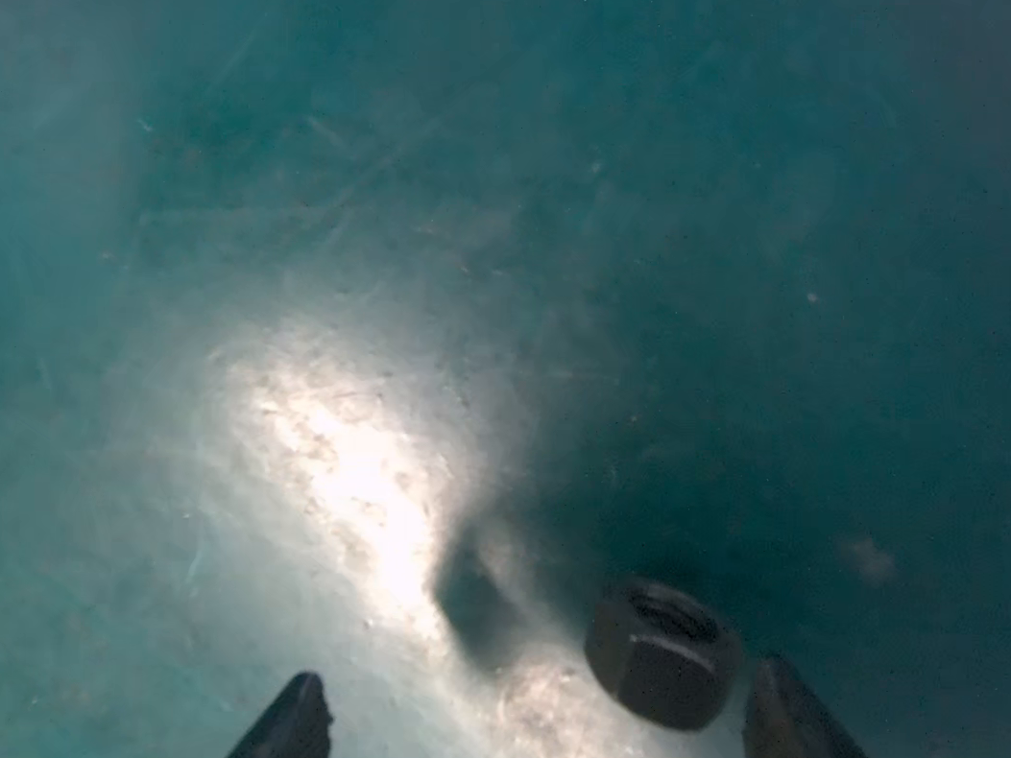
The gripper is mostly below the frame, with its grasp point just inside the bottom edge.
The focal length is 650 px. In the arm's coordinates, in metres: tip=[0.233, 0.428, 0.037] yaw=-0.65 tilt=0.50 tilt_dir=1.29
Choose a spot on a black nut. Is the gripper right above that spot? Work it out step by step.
Black nut: at (661, 647)
Spot straight below the gripper: (535, 659)
Gap right in the picture ≈ 0.022 m
Gap up in the picture ≈ 0.011 m
Picture right, in the arm's axes = (cos(yaw), sin(yaw)) = (cos(-0.65), sin(-0.65)) = (0.796, -0.605)
Picture up, in the arm's axes = (-sin(yaw), cos(yaw)) = (0.605, 0.796)
Move = gap right × picture right + gap up × picture up = 0.022 × (0.796, -0.605) + 0.011 × (0.605, 0.796) = (0.024, -0.005) m
New position = tip + move = (0.233, 0.428) + (0.024, -0.005) = (0.257, 0.423) m
Distance to move = √(0.024² + (-0.005)²) = 0.025 m
Lined up (within 0.02 m)? 0.025 ≥ 0.02, so no
